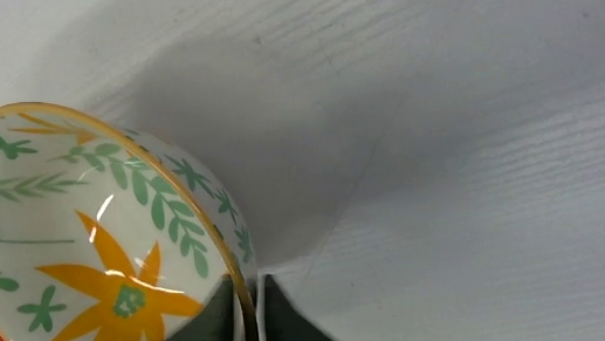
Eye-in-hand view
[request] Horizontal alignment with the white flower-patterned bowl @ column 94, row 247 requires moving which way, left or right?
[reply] left
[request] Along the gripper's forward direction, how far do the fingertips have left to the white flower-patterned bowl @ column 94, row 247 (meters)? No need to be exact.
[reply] 0.03 meters
